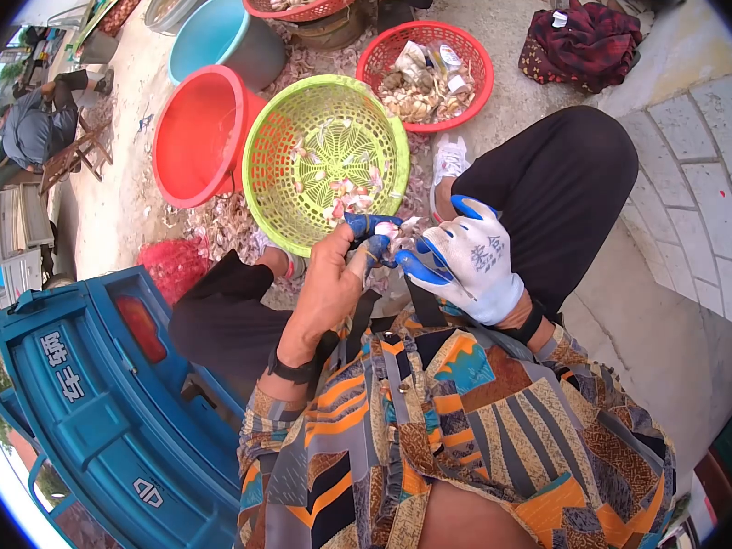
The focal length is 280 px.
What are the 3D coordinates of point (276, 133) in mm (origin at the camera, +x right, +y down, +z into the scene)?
(-196, -305, 537)

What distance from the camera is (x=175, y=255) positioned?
0.928m

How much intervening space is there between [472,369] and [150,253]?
1243 mm

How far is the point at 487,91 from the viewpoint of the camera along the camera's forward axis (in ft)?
1.710

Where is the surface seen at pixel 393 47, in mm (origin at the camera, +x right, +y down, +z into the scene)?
(78, -654, 621)

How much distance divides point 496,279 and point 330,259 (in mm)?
175

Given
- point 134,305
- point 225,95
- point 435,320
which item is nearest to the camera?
point 435,320

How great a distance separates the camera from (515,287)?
278mm

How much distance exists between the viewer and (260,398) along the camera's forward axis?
1.110 feet

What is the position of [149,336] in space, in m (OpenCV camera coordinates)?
(-0.579, 0.168, 0.582)

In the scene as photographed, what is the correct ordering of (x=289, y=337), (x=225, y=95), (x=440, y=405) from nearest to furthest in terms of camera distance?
(x=440, y=405) < (x=289, y=337) < (x=225, y=95)

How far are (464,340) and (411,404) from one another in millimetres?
91

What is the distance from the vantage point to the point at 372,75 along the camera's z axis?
64.0 cm

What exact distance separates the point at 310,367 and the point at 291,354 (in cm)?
4.6

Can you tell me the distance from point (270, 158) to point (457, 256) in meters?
0.487

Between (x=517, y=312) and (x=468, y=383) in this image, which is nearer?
(x=468, y=383)

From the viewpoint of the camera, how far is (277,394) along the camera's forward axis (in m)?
0.334

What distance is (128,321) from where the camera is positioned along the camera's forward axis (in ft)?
1.824

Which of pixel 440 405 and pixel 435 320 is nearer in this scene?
pixel 440 405

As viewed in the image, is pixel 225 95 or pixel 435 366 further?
pixel 225 95

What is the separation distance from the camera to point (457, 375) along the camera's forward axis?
0.825ft

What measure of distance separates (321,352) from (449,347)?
175 mm

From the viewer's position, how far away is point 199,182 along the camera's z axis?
2.507 feet
